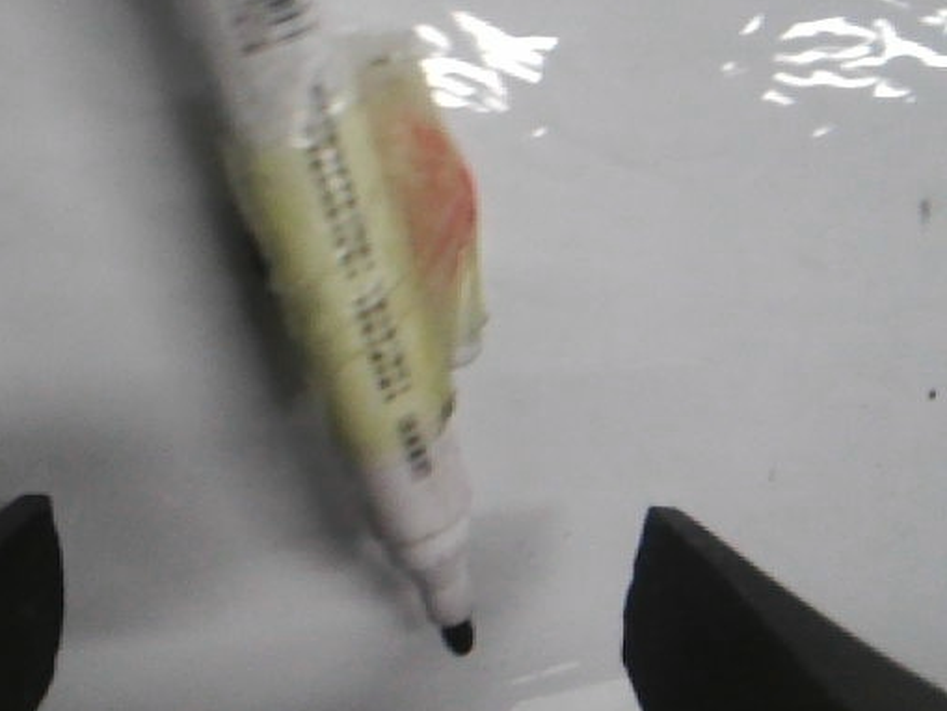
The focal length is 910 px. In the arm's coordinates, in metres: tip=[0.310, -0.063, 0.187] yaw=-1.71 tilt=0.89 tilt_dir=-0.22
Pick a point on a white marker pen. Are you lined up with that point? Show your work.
White marker pen: at (348, 295)
Going straight down, the gripper lands at: (316, 630)
Offset right in the picture: about -0.003 m
Offset up in the picture: about 0.025 m
Picture right, in the arm's axes = (cos(yaw), sin(yaw)) = (cos(-1.71), sin(-1.71)) = (-0.139, -0.990)
Picture up, in the arm's axes = (-sin(yaw), cos(yaw)) = (0.990, -0.139)
Move = offset right * picture right + offset up * picture up = -0.003 * (-0.139, -0.990) + 0.025 * (0.990, -0.139) = (0.025, -0.001) m
Goal = tip + move = (0.310, -0.063) + (0.025, -0.001) = (0.335, -0.064) m
Distance to move = sqrt(0.025^2 + (-0.001)^2) = 0.025 m
Lined up (within 0.02 m)? 0.025 >= 0.02, so no
